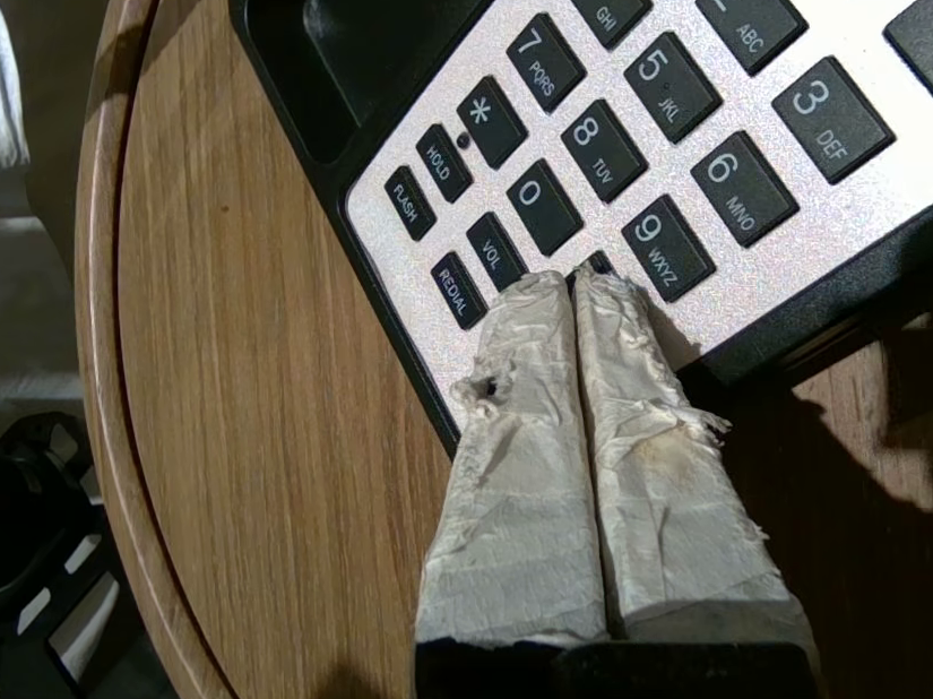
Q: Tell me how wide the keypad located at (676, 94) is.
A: 0.4 in
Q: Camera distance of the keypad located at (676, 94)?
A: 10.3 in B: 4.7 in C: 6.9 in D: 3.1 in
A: B
